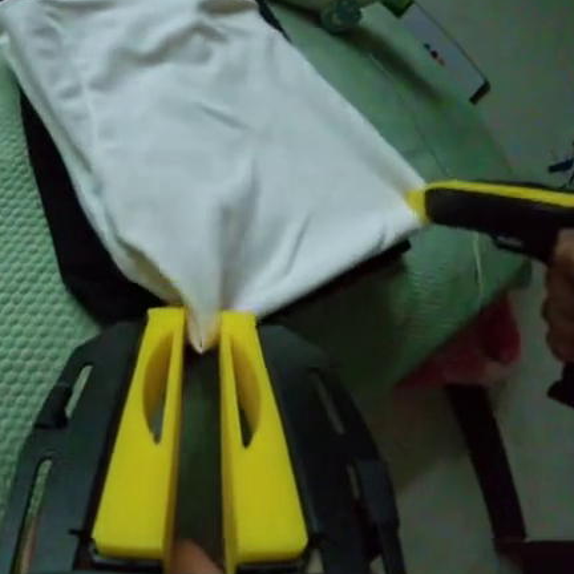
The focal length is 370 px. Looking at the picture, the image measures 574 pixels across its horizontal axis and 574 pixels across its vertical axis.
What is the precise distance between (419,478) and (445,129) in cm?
102.4

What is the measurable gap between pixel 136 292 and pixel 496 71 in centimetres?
115.5

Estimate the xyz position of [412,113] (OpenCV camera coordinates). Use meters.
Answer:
(0.220, -0.293, 0.595)

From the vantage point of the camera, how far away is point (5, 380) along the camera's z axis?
17.1 centimetres

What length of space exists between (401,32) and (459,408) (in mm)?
1187

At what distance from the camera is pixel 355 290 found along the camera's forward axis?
1.184 feet

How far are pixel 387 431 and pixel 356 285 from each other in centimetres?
88.9

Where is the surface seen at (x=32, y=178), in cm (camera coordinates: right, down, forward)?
(-18.1, -8.6, 22.6)

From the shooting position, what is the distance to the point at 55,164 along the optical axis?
22.9cm

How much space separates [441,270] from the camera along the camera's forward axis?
466 mm

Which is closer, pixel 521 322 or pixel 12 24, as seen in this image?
pixel 12 24

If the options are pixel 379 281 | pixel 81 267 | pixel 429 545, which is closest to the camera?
pixel 81 267

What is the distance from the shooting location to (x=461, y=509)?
1.177 meters

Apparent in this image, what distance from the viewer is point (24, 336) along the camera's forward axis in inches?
7.29

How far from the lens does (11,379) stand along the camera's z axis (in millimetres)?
173

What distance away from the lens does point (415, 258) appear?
0.435 meters

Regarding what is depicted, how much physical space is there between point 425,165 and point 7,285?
0.553 metres

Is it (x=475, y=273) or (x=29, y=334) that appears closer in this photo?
(x=29, y=334)

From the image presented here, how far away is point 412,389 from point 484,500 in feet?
2.029

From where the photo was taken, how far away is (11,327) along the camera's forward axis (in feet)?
0.599

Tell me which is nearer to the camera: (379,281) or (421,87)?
(379,281)

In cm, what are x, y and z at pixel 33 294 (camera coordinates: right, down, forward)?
(-15.7, 0.1, 19.7)

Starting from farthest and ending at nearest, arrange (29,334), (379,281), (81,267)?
(379,281), (81,267), (29,334)
